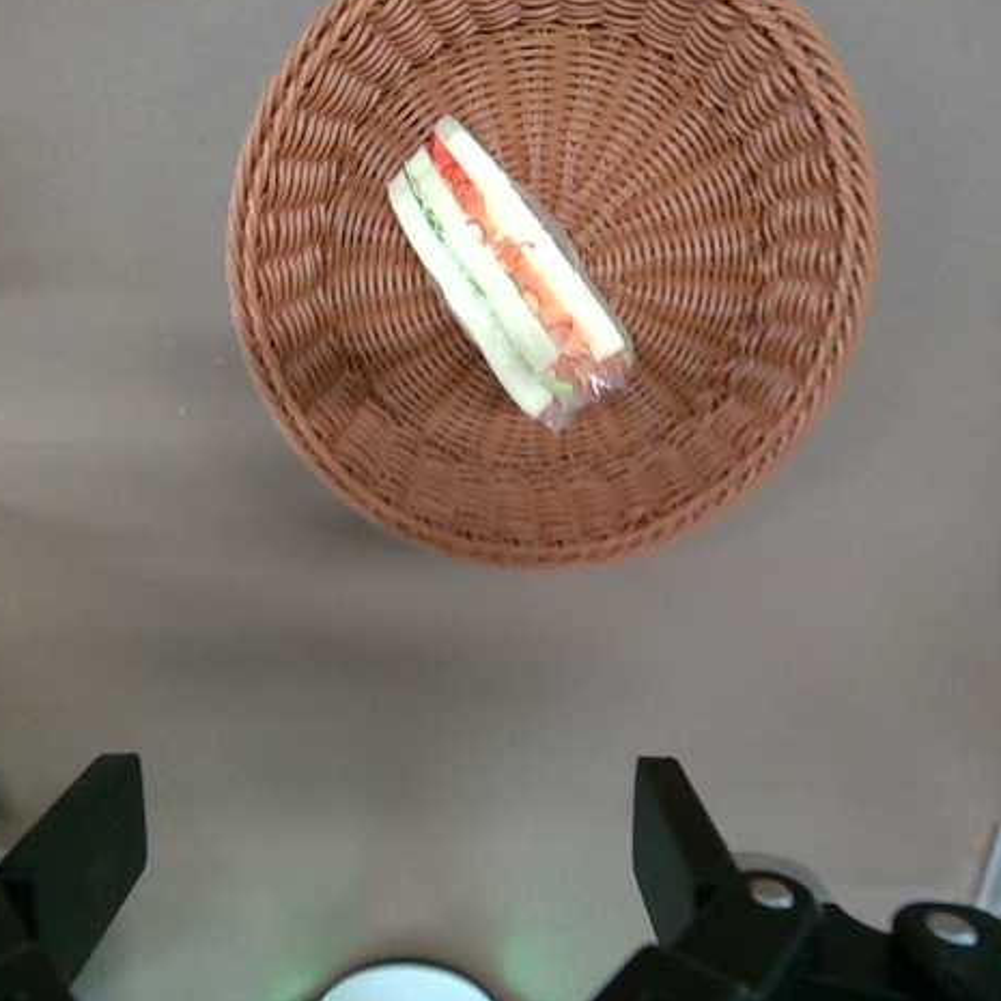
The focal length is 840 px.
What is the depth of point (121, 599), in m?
0.51
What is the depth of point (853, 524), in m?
0.48
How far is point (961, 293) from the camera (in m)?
0.43
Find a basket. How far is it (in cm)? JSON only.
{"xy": [732, 403], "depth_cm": 42.7}
